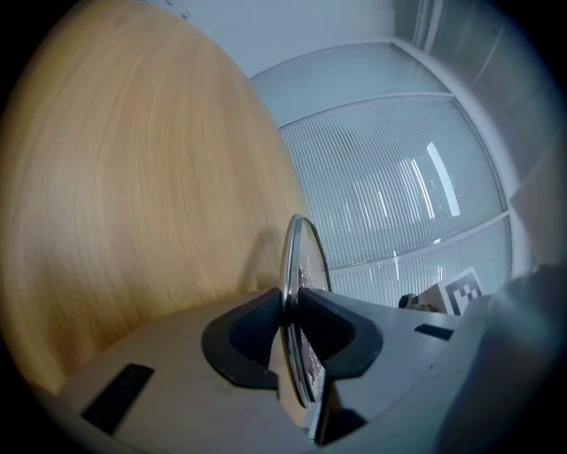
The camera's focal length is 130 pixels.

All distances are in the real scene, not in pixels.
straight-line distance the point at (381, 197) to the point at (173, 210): 85.2 centimetres
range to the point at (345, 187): 71.6 centimetres
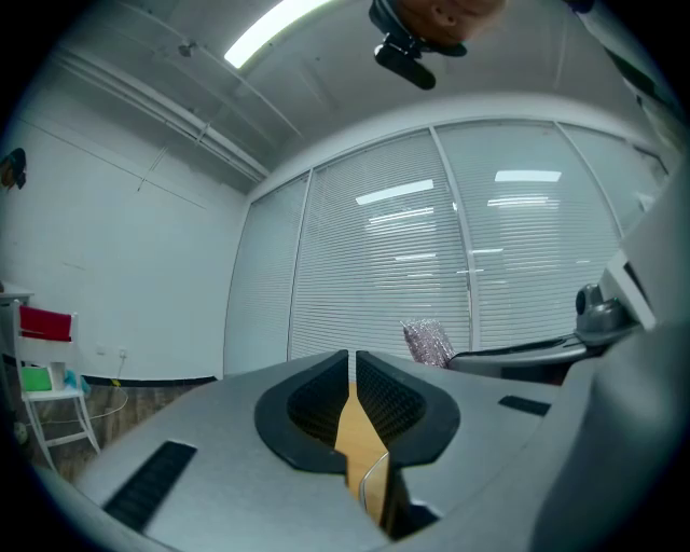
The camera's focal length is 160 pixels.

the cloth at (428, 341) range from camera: 12.4 centimetres
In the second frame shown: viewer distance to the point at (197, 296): 134.6 centimetres
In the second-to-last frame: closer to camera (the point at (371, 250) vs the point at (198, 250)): the point at (198, 250)
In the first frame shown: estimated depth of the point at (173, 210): 8.2 centimetres
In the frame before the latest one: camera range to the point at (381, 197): 64.4 centimetres
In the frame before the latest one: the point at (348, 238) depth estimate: 70.4 centimetres
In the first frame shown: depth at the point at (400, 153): 59.4 centimetres
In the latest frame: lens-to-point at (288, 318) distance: 107.4 centimetres
